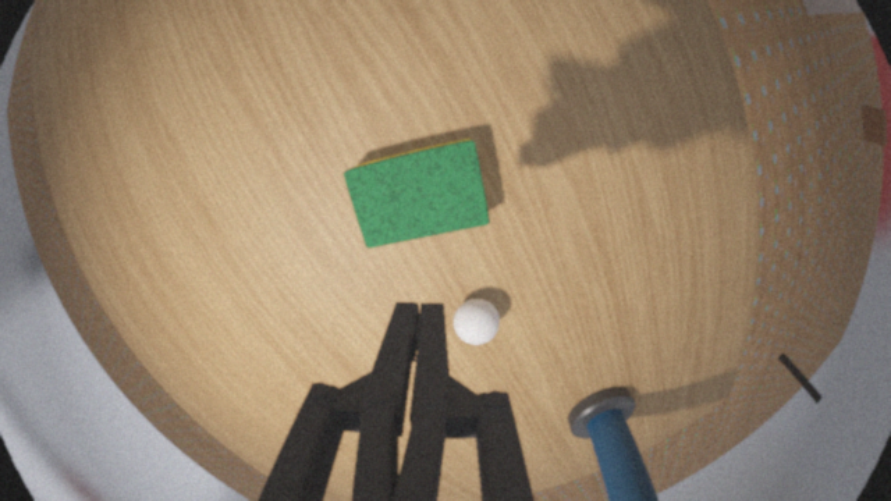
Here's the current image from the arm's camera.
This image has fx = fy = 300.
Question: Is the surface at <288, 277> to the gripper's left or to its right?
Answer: Measured against the claw, the surface at <288, 277> lies left.

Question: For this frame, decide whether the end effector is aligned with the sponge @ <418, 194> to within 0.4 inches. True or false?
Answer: False.

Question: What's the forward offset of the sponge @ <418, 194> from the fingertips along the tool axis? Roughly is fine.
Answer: Along where the gripper points, the separation between its tips and the sponge @ <418, 194> is 9 centimeters.

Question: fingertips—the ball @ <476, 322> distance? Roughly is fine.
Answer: The ball @ <476, 322> sits 12 centimeters from the gripper's fingertips.

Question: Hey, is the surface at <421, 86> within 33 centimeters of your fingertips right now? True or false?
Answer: True.

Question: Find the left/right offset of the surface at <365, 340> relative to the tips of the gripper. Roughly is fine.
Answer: The lateral move that lines the hand up with the surface at <365, 340> is 7 centimeters to the left.

